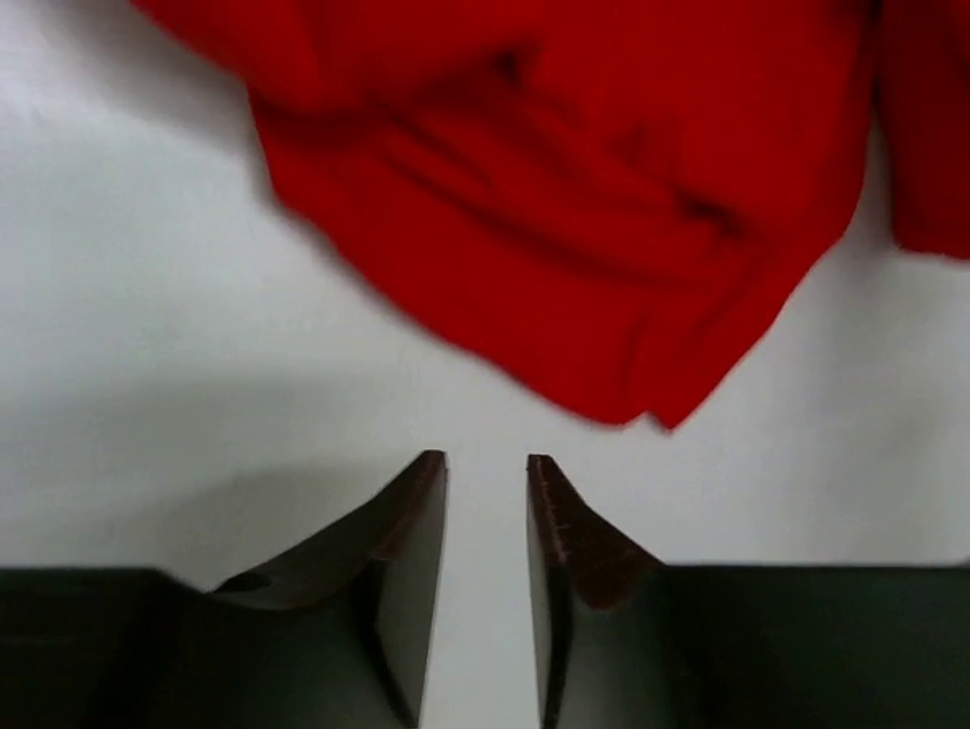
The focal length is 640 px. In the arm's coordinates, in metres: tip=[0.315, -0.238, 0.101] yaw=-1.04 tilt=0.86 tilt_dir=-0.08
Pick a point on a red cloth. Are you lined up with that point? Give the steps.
Red cloth: pixel (596, 190)
Spot straight below the gripper: (351, 398)
Gap right in the image ~ 0.096 m
Gap up in the image ~ 0.073 m
Image right, in the arm's axes = (cos(yaw), sin(yaw)) = (cos(-1.04), sin(-1.04)) = (0.506, -0.862)
Image up, in the arm's axes = (-sin(yaw), cos(yaw)) = (0.862, 0.506)
Move = gap right * image right + gap up * image up = 0.096 * (0.506, -0.862) + 0.073 * (0.862, 0.506) = (0.112, -0.046) m
Target = tip + move = (0.315, -0.238) + (0.112, -0.046) = (0.427, -0.284) m
Length of the move = sqrt(0.112**2 + (-0.046)**2) = 0.121 m
Lined up (within 0.02 m)? 0.121 >= 0.02, so no
